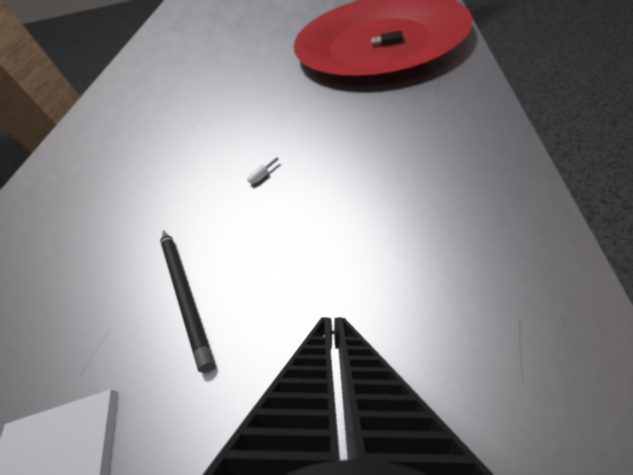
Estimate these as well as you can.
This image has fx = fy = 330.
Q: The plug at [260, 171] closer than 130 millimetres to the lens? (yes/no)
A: No
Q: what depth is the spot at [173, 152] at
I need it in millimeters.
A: 377 millimetres
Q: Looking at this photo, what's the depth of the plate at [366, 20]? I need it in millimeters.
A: 483 millimetres
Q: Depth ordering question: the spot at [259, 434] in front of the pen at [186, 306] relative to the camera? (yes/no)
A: Yes
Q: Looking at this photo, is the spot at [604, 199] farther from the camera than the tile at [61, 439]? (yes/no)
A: Yes
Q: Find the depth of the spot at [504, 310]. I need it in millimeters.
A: 206 millimetres
